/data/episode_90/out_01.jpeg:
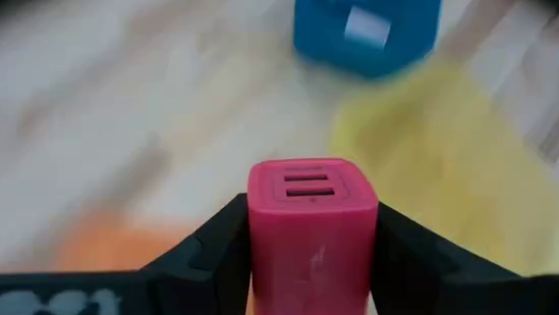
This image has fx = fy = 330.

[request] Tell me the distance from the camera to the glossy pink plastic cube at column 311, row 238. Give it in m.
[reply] 0.077 metres
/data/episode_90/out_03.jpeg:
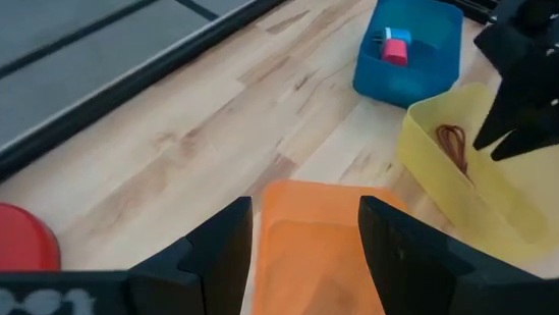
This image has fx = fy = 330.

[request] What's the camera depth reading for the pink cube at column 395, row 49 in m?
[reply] 0.473 metres
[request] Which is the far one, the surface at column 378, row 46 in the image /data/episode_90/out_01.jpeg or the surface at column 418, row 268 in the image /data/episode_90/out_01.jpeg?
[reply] The surface at column 378, row 46 in the image /data/episode_90/out_01.jpeg
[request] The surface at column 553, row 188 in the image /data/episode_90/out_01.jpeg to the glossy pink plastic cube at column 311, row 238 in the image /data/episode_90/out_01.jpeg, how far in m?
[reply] 0.360 metres
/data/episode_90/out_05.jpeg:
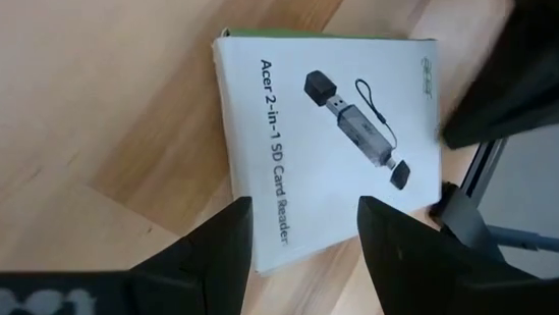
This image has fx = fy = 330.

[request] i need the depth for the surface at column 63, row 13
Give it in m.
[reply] 0.094 metres
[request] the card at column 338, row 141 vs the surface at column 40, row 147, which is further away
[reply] The card at column 338, row 141
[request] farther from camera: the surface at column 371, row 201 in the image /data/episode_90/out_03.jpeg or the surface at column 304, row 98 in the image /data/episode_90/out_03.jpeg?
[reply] The surface at column 304, row 98 in the image /data/episode_90/out_03.jpeg
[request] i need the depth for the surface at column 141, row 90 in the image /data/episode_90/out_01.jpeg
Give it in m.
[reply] 0.299 metres
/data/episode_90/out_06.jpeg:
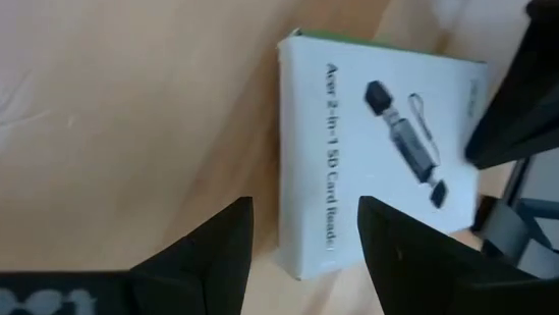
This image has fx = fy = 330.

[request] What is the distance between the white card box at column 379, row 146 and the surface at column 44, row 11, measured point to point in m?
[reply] 0.124 metres
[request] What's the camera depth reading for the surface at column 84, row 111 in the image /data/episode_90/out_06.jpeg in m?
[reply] 0.095 metres
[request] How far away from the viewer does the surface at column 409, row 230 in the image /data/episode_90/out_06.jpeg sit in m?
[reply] 0.079 metres
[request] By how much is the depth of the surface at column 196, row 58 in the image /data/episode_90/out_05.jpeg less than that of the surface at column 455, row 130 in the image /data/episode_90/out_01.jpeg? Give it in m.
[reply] 0.214 metres
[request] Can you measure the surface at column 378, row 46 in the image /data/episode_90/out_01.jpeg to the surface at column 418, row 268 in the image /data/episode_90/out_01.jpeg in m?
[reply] 0.254 metres
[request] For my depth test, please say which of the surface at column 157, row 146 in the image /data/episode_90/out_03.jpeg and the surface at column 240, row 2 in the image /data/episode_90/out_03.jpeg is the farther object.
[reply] The surface at column 240, row 2 in the image /data/episode_90/out_03.jpeg
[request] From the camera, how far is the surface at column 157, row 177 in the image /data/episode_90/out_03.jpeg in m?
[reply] 0.364 metres
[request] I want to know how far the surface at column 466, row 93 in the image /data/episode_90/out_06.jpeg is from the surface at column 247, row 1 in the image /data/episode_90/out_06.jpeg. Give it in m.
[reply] 0.116 metres
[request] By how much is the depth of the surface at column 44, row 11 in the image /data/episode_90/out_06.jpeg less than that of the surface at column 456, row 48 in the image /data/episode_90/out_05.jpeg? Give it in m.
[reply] 0.111 metres
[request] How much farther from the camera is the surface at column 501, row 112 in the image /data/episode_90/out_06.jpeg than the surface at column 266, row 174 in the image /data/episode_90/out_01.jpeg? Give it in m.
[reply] 0.063 metres
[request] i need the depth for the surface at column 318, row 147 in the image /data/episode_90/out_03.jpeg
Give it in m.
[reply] 0.407 metres
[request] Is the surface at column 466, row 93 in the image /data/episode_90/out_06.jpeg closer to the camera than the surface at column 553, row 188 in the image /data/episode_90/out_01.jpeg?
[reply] Yes
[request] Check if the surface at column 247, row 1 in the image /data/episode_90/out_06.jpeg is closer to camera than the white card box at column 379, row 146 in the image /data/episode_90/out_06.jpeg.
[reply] Yes
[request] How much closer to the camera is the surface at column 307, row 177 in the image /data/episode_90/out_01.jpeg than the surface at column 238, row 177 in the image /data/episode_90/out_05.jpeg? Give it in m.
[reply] 0.021 metres
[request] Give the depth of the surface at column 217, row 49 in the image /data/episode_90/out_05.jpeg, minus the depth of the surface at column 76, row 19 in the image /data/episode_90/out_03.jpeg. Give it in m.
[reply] -1.739 metres
